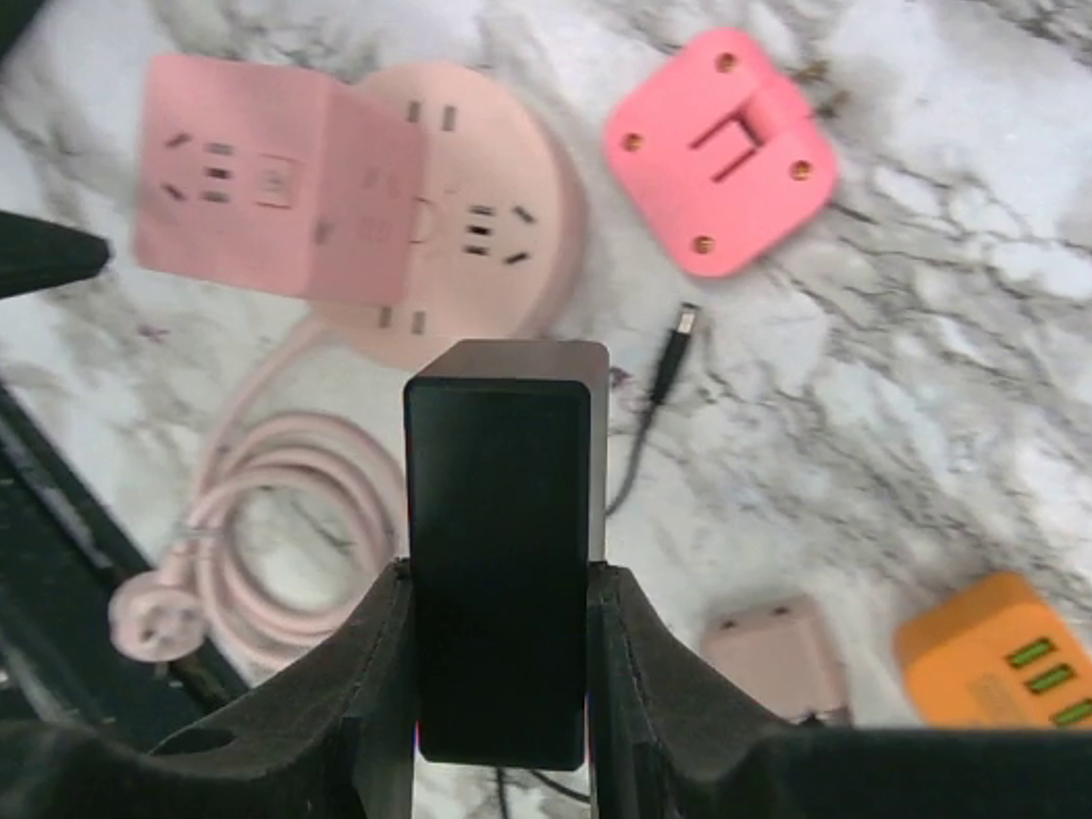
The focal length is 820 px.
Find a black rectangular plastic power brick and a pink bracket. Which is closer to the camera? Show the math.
Black rectangular plastic power brick: pixel (504, 414), depth ~ 12.6 cm
Pink bracket: pixel (722, 159), depth ~ 25.1 cm
Comparison: 12.6 < 25.1
Closer to the camera: black rectangular plastic power brick
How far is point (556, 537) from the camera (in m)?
0.130
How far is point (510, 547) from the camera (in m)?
0.131
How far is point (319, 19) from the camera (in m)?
0.300
